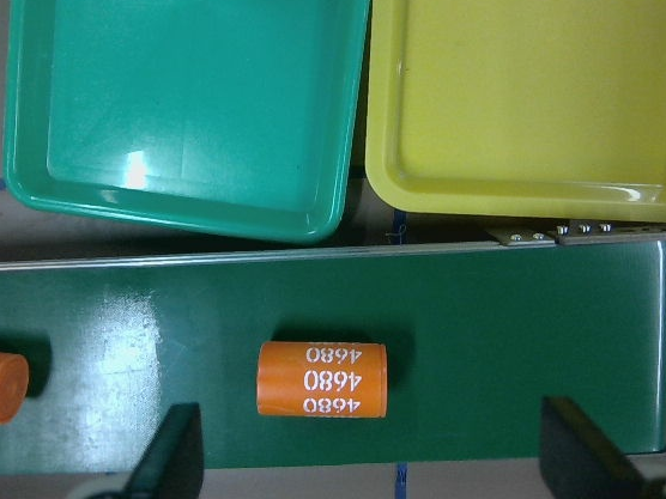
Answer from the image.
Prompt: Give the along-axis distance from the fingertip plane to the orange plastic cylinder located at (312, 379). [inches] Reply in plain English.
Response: The axial distance from the jaws to the orange plastic cylinder located at (312, 379) is 7.0 inches.

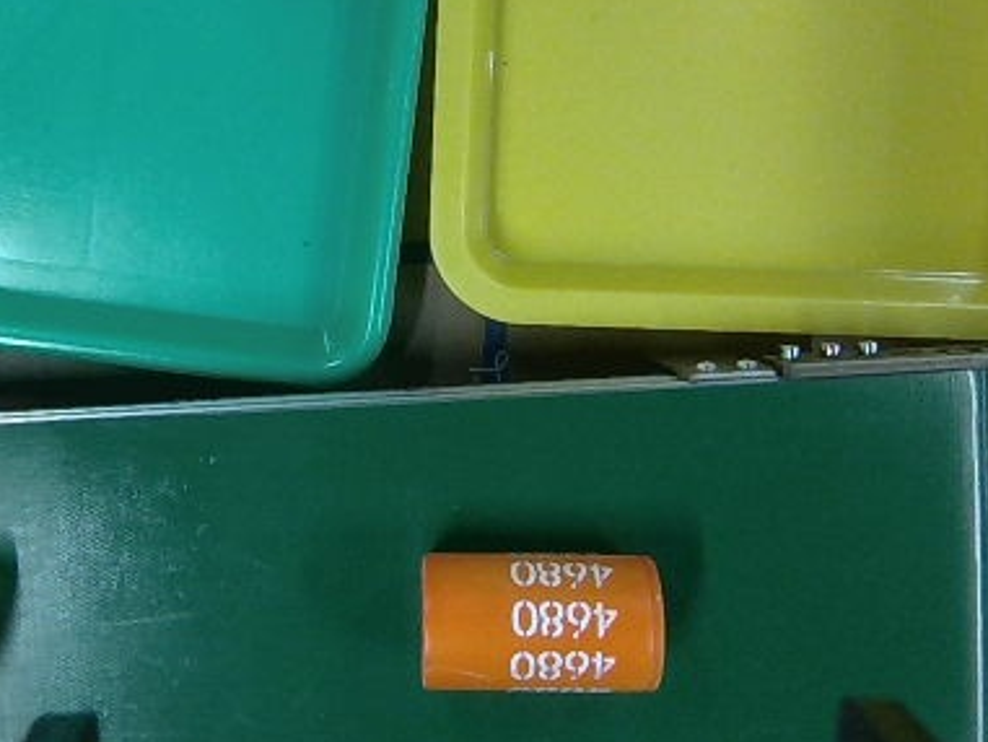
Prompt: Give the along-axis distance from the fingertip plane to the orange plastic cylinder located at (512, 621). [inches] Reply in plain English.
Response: The axial distance from the jaws to the orange plastic cylinder located at (512, 621) is 9.6 inches.

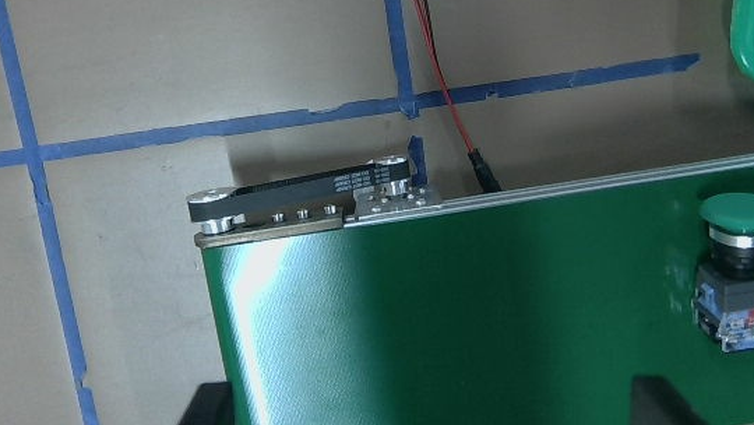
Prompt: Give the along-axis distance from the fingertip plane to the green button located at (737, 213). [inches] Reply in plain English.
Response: The axial distance from the jaws to the green button located at (737, 213) is 6.9 inches.

